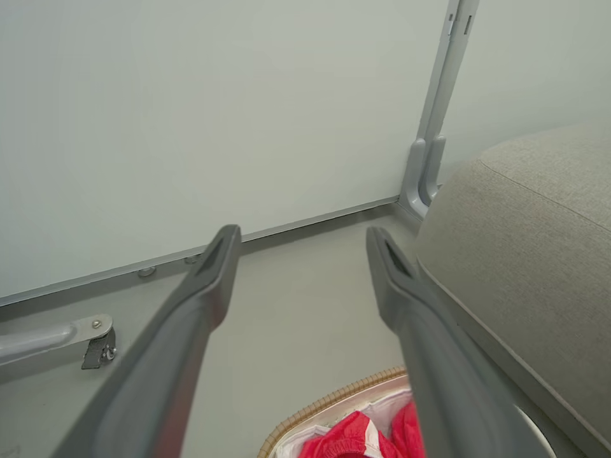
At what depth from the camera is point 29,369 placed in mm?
508

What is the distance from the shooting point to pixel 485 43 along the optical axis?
67.2 centimetres

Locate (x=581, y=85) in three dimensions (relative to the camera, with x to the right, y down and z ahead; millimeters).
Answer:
(844, -438, 916)

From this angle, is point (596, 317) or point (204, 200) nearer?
point (596, 317)

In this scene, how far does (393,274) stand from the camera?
0.277 feet

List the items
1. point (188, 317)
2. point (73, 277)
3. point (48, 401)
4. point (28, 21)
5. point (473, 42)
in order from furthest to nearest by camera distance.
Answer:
point (473, 42) → point (73, 277) → point (48, 401) → point (28, 21) → point (188, 317)

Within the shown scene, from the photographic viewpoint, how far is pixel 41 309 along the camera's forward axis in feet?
1.974

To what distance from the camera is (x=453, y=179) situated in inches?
20.23

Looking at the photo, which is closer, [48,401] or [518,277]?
[518,277]

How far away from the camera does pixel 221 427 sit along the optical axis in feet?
1.535

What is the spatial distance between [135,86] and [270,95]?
21.5 centimetres

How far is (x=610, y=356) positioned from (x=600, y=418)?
0.295 ft

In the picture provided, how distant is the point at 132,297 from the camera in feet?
2.103

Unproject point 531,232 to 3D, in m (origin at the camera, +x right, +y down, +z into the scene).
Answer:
(0.289, 0.004, 0.399)

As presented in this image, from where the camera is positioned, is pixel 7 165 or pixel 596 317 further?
pixel 7 165

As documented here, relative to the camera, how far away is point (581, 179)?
1.295 ft

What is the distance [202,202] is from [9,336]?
0.371 metres

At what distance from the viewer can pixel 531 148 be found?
0.464 metres

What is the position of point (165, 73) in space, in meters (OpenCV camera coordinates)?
(-0.207, -0.232, 0.441)

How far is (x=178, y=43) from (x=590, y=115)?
4.301 feet

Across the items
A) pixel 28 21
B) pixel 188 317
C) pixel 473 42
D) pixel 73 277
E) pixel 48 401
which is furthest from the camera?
pixel 473 42

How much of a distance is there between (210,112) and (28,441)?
57.8 cm

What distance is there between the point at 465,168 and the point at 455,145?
388 mm
